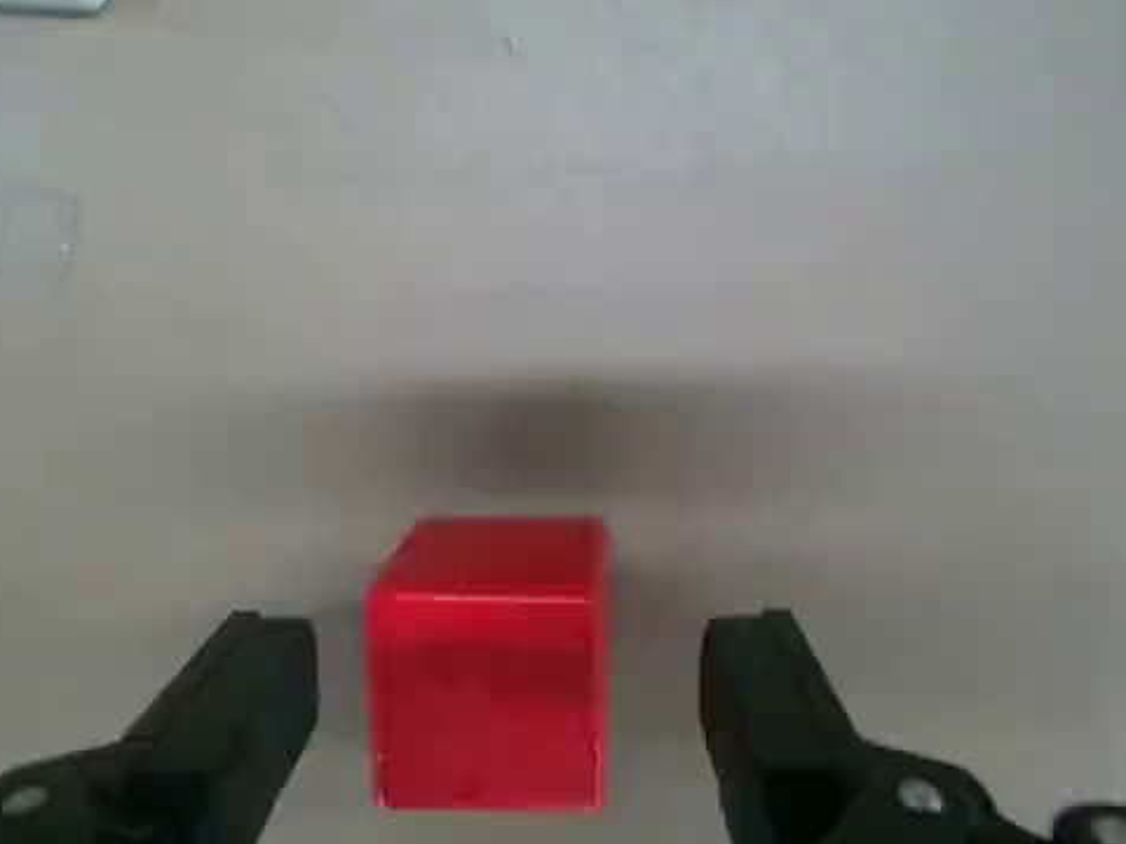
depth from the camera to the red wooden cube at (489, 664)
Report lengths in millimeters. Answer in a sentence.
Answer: From the lens, the red wooden cube at (489, 664) is about 180 mm away.
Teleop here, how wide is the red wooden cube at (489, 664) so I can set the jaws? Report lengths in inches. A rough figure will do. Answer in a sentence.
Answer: A gripper closing on the red wooden cube at (489, 664) needs an opening of about 2 in.
